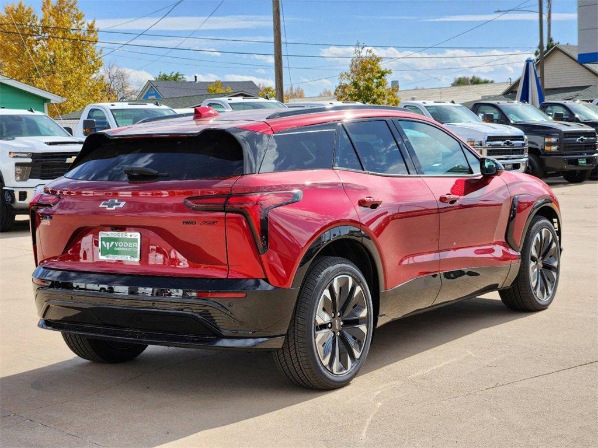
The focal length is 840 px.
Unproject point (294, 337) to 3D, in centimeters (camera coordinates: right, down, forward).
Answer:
(-3, 65, 481)

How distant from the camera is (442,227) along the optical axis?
6.04 meters

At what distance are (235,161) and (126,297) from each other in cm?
98

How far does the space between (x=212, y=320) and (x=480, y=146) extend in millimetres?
15336

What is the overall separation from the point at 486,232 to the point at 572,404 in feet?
6.73

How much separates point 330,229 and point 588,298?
364cm

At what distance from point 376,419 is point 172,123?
2347 mm

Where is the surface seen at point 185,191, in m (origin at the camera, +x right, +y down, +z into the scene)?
(-0.63, -0.18, 4.65)

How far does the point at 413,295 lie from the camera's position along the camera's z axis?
575 cm

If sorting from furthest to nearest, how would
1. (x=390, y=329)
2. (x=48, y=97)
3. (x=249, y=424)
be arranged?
(x=48, y=97) → (x=390, y=329) → (x=249, y=424)

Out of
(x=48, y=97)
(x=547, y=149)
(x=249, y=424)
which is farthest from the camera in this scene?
(x=48, y=97)

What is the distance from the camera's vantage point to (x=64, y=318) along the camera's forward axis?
5.09 metres

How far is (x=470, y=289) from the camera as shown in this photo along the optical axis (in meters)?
6.43

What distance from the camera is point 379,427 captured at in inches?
174

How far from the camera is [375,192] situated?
5.45 metres

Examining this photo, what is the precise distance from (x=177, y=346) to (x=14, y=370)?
1.61 metres

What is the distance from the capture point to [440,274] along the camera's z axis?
6.01m

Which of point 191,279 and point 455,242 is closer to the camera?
point 191,279

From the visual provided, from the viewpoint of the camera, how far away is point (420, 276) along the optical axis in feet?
19.0

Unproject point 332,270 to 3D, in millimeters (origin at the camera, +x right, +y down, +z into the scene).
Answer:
(198, 274, 4969)

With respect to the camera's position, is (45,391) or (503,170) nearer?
(45,391)

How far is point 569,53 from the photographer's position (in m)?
56.7

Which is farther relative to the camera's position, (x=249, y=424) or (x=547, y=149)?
(x=547, y=149)
